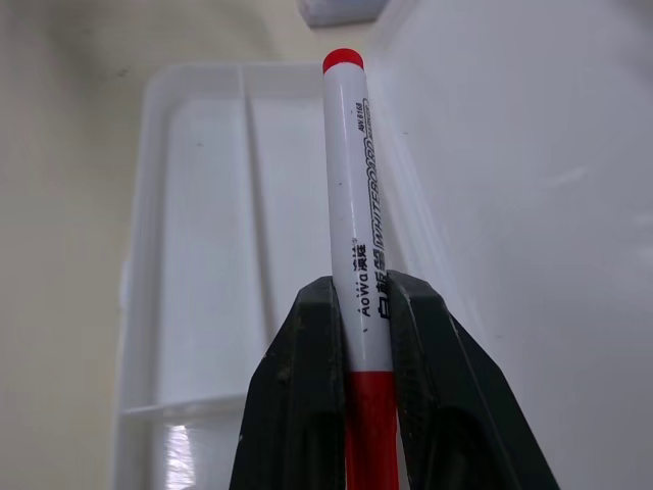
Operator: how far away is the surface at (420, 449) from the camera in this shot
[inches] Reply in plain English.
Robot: From where the picture was taken, the surface at (420, 449) is about 2.5in away.
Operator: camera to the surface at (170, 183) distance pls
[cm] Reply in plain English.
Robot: The camera is separated from the surface at (170, 183) by 16.3cm.
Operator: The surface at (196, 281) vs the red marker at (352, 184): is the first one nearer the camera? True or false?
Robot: false
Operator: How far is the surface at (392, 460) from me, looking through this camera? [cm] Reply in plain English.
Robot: In this image, the depth of the surface at (392, 460) is roughly 7.3cm.
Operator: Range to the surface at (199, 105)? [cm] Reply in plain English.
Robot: From where the picture was taken, the surface at (199, 105) is about 18.6cm away.
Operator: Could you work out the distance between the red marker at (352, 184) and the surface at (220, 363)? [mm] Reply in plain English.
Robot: From the red marker at (352, 184) to the surface at (220, 363) it is 74mm.
